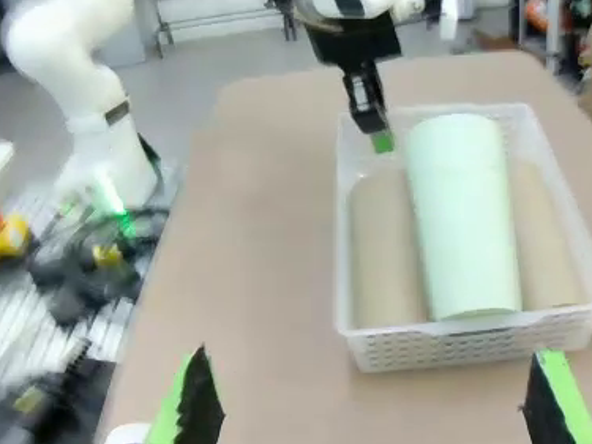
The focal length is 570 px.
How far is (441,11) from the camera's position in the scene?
48.6 centimetres

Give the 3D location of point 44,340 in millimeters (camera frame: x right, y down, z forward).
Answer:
(-368, 173, 772)

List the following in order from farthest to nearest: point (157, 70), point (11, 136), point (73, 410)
point (157, 70), point (11, 136), point (73, 410)

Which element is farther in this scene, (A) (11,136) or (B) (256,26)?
(B) (256,26)

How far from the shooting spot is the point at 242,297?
22.44 inches

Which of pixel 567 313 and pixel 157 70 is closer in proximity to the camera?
pixel 567 313

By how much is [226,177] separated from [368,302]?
0.374 m

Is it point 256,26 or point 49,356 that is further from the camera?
point 256,26

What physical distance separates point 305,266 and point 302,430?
0.198 metres

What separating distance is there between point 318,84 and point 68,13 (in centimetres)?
43.8

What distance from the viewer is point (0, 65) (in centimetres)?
475.3

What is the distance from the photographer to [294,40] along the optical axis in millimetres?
3810

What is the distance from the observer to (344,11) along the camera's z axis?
462 mm

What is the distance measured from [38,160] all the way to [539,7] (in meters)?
2.898

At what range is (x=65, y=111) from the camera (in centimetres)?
86.4

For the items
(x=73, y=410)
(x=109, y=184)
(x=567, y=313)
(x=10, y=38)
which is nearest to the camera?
(x=567, y=313)

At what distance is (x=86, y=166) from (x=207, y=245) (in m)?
0.406

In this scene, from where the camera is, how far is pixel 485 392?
424mm

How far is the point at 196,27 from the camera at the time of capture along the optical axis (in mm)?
4033

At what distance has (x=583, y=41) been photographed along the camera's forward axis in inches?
103.24

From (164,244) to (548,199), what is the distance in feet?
1.396

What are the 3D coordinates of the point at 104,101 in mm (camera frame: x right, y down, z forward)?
(-311, -188, 877)

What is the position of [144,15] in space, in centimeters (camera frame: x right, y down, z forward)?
(-111.0, -145.0, 381.9)
